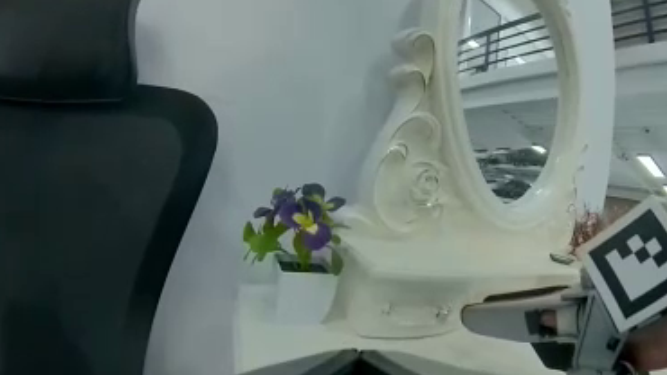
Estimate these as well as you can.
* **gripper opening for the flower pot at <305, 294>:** 0.06 m.
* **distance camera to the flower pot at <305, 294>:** 0.28 m.
